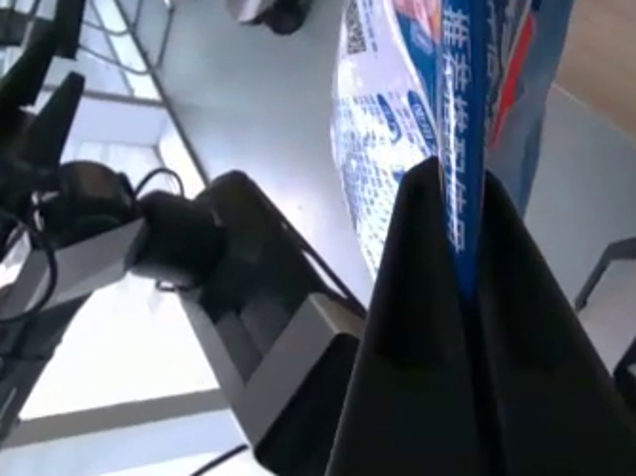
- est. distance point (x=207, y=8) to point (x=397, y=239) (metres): 2.93
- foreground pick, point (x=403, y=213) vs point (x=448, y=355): point (x=448, y=355)
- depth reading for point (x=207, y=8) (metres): 2.79
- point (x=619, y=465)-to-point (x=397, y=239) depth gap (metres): 0.03
